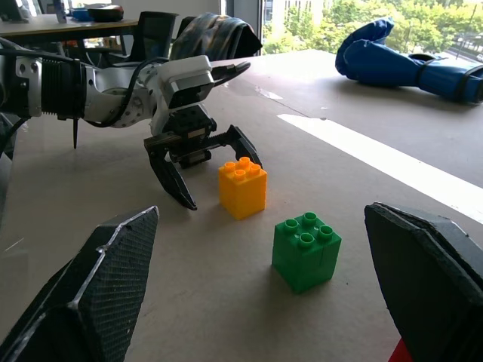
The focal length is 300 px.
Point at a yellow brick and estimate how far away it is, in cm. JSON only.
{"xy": [242, 179], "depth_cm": 24.8}
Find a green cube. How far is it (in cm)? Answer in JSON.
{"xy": [306, 243], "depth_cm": 18.1}
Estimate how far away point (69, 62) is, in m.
0.298
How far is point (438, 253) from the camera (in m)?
0.065
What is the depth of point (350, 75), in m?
0.607
